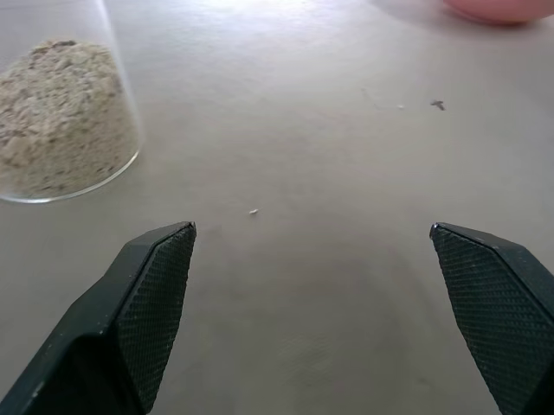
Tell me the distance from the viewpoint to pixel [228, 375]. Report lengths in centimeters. I'd estimate 8.7 centimeters.
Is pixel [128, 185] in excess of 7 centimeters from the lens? Yes
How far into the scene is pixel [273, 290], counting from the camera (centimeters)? About 10.7 centimeters.
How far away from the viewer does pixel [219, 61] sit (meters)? Its depth is about 0.196 meters.
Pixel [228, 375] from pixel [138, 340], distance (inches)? Roughly 1.3 inches in a straight line.
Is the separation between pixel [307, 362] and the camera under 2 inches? No
